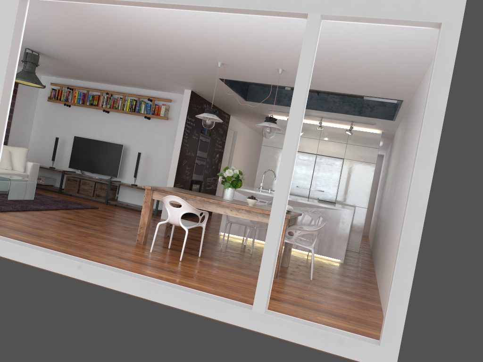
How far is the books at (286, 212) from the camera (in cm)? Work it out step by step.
Opposite edges: (270, 212), (292, 212)
True size ≈ 27.5 cm
Apparent size = 292 − 270 = 22 px
Focal length ≈ 420 px
Depth = focal length × true size / apparent size = 420 × 27.5 / 22 = 525.0 cm
